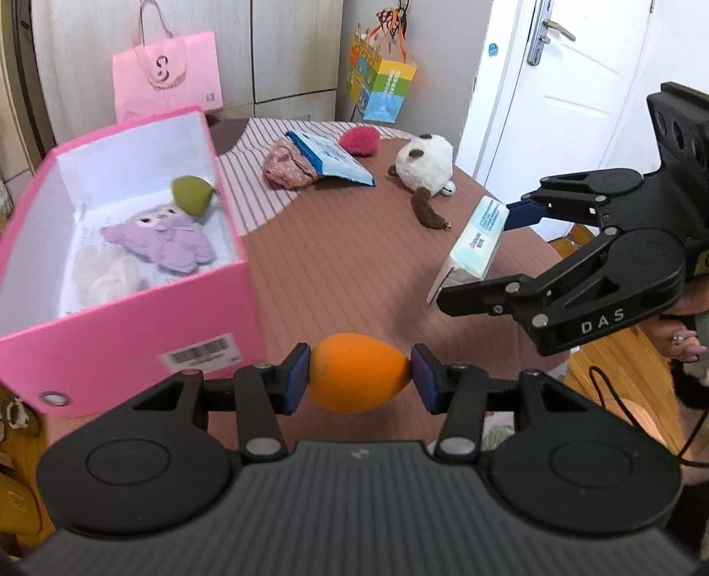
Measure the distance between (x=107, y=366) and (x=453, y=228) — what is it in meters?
0.366

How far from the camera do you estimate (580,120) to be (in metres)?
0.908

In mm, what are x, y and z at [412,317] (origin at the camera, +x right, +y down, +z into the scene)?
(47, 38, 286)

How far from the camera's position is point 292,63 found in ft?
3.261

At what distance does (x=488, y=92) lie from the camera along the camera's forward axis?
2.268 feet

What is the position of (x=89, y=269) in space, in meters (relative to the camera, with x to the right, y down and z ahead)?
(-0.236, -0.004, 0.220)

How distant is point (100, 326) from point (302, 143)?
34.9 cm

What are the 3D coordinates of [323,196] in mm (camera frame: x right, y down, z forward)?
(-43, -94, 396)

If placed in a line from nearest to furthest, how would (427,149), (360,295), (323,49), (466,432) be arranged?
1. (466,432)
2. (360,295)
3. (427,149)
4. (323,49)

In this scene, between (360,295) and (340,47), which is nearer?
(360,295)

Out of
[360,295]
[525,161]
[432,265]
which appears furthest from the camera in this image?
[525,161]

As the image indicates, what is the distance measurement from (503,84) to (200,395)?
0.890m

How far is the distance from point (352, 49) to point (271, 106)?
0.364m

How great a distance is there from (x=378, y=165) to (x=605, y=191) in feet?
1.113

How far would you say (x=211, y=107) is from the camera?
0.786 metres

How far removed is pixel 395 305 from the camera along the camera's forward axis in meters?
0.293

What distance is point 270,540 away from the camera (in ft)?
0.120

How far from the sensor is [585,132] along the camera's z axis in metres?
0.969

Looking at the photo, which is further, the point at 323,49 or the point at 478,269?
the point at 323,49

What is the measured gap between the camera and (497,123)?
2.544 feet

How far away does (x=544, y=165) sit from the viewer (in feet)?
3.287

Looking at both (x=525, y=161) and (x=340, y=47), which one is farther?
(x=340, y=47)

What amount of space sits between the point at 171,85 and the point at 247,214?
2.270 feet
